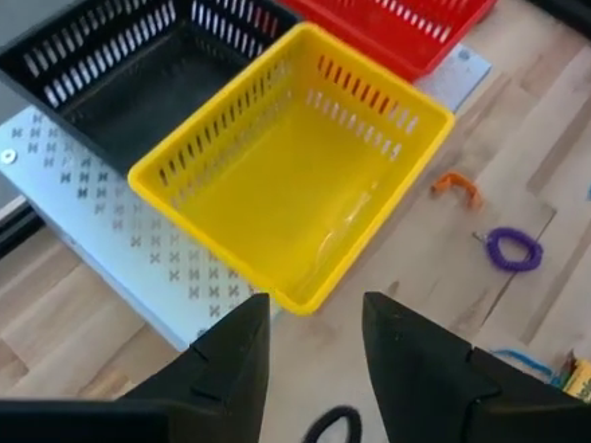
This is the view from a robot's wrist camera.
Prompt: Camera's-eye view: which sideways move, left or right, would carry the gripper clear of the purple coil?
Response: left

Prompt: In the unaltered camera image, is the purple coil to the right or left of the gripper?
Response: right

